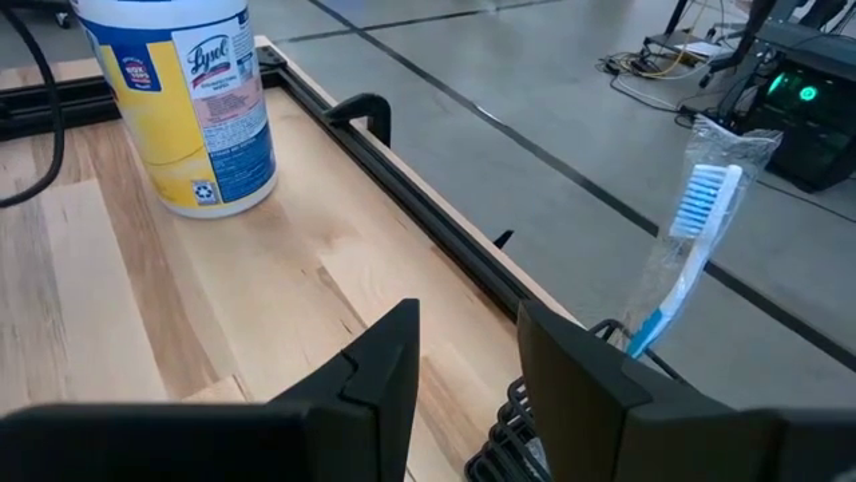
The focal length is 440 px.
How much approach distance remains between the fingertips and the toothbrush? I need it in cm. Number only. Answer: 6.4
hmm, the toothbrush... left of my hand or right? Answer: right
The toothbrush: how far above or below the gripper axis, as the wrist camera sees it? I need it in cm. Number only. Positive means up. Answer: +2.1
